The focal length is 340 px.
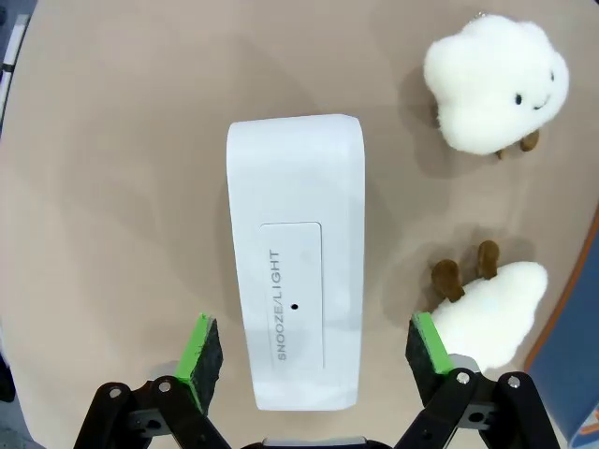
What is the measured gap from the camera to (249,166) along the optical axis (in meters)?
0.108

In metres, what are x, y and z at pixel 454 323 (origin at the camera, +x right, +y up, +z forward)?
(0.092, -0.055, 0.182)

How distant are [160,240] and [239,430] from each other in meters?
0.160

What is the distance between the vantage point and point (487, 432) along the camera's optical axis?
88mm

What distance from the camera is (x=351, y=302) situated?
0.409ft

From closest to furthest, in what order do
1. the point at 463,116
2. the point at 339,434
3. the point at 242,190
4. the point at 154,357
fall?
the point at 242,190 → the point at 463,116 → the point at 154,357 → the point at 339,434

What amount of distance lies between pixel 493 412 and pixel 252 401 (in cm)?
17.9

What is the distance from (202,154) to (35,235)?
126 millimetres

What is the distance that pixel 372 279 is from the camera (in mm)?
202

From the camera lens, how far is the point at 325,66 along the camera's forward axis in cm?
16.5

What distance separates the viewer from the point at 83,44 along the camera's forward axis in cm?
14.6

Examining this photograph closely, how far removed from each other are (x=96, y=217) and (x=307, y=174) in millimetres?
137

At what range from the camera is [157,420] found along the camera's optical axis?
86 millimetres

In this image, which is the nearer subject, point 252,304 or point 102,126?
point 252,304

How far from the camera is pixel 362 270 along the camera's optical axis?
0.123 meters

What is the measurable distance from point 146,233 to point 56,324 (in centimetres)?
10.6

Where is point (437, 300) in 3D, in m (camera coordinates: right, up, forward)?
(0.093, -0.048, 0.212)

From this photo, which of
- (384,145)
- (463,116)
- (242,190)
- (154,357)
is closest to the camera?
(242,190)

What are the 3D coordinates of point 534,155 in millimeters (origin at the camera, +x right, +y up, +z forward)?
(161, 50, 189)

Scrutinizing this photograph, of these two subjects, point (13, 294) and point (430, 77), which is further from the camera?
point (13, 294)

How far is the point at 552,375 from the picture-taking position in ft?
0.681

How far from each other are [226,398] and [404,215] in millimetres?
174

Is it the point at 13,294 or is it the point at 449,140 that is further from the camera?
the point at 13,294
